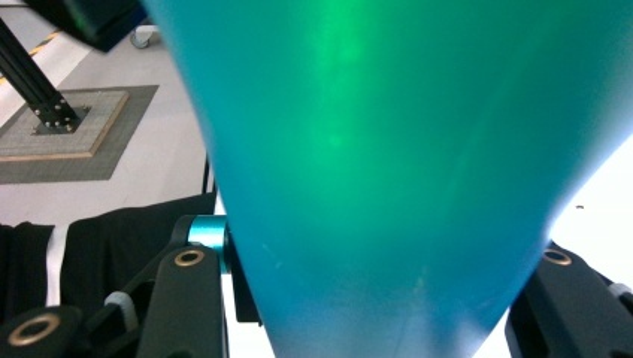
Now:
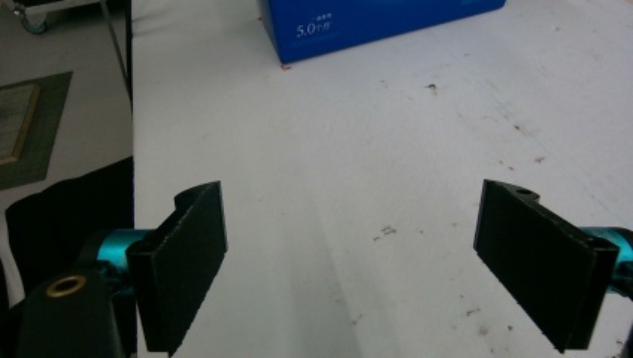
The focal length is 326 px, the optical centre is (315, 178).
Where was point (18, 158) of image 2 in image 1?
[93, 155]
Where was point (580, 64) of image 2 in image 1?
out of view
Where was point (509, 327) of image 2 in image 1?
out of view
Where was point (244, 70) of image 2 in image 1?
hidden
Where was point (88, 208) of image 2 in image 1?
[144, 245]
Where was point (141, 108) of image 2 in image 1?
hidden
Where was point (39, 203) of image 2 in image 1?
[99, 228]
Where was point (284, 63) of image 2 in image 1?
hidden
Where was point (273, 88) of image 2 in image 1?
hidden
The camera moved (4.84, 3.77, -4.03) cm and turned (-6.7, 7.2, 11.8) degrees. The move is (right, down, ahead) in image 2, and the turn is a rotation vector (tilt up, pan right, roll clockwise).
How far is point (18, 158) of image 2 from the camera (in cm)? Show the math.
Same point in image 1: (93, 155)
Lens distortion: small
Without the rotation = (93, 155) rotated by (6.7, -7.2, -11.8) degrees = (21, 168)
Disparity in y = 168 - 158 = 10 px
Pixels from centre = 168 - 178 = -10 px
Depth = (focal length * move down - pixels from centre * move ahead) / disparity = (326 * 3.77 - (-10) * (-4.03)) / 10 = (1229.02 - 40.3) / 10 = 1188.72 / 10 = 118.9 cm
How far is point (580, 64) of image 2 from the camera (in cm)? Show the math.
Same point in image 1: out of view, so can't triangulate
Depth by eye ≈ 28.5 cm
